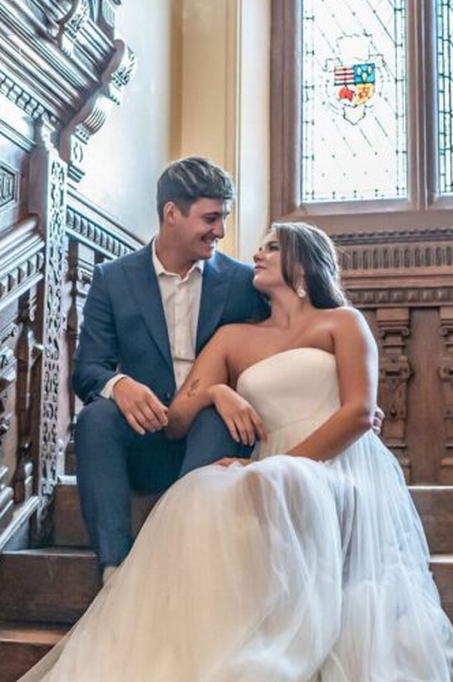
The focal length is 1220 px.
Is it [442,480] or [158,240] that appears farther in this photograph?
[442,480]

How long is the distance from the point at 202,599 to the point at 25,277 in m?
1.37

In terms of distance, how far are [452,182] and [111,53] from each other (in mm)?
1847

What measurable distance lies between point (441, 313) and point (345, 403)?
194 cm

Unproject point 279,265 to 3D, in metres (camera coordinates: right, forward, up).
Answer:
(0.14, 3.26, 0.20)

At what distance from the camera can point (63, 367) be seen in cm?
380

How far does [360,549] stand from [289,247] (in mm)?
925

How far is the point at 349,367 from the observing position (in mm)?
3033

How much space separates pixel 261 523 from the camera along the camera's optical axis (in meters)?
2.46

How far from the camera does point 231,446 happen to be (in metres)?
2.98

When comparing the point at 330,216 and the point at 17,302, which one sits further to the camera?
the point at 330,216

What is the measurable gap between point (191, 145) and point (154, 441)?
7.30 feet

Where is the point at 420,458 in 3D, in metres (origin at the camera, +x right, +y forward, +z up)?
(0.75, 4.75, -0.46)

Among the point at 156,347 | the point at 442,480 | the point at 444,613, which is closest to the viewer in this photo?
the point at 444,613

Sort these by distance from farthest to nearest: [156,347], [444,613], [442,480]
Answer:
1. [442,480]
2. [156,347]
3. [444,613]

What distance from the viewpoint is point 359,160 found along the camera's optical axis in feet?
17.2

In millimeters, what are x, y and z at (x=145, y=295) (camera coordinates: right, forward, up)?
(-221, 3325, 125)

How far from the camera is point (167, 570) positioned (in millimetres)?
2498

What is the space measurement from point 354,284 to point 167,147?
37.6 inches

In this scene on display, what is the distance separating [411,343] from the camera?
485cm

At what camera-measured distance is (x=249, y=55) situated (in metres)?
5.18

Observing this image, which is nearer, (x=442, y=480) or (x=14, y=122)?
(x=14, y=122)

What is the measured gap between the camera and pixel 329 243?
3.32 m
